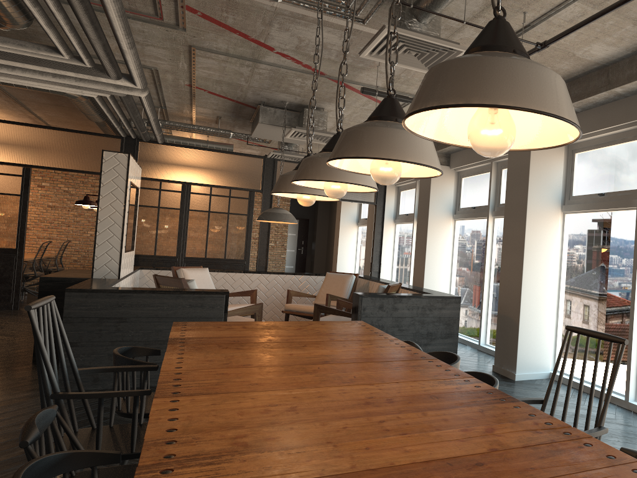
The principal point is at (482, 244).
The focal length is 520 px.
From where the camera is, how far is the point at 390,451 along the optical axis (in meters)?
1.32

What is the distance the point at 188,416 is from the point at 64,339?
3.61 feet

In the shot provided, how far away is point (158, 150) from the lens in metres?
7.98

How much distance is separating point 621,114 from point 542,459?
416 centimetres

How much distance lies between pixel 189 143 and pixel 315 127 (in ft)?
11.4

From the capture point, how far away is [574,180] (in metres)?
5.77

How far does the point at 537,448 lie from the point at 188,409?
3.40 ft

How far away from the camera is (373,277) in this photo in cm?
838

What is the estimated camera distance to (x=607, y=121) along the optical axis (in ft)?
16.7

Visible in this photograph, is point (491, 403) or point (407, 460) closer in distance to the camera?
point (407, 460)

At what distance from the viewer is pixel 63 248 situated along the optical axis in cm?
1120

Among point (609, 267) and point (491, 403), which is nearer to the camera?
point (491, 403)

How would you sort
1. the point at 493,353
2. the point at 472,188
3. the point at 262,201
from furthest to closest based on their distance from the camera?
the point at 262,201 → the point at 472,188 → the point at 493,353

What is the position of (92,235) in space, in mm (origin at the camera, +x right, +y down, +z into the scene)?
(-8613, -191, 11439)

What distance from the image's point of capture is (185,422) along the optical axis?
1.44 meters

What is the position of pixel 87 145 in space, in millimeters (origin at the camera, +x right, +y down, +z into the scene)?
(-5775, -1434, 7555)

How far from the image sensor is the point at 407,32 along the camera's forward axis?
3.38 meters

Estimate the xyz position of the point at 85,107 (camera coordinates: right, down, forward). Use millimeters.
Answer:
(-4731, -1628, 6158)

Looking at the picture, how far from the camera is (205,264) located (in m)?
9.24

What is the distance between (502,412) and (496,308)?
5294mm

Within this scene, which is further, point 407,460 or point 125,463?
point 125,463

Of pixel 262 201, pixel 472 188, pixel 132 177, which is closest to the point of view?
pixel 132 177

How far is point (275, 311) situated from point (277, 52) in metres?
4.50
